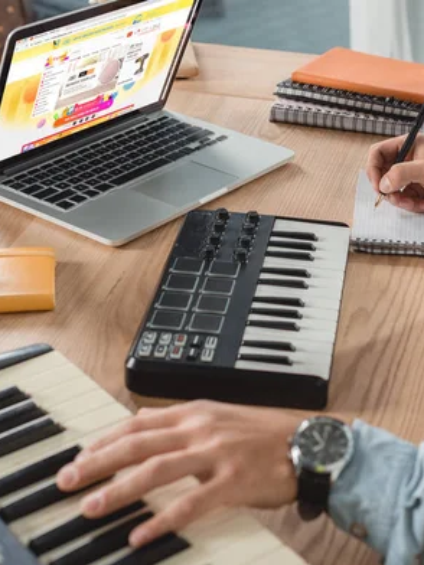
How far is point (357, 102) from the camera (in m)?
1.45
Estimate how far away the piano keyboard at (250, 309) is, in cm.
94.2
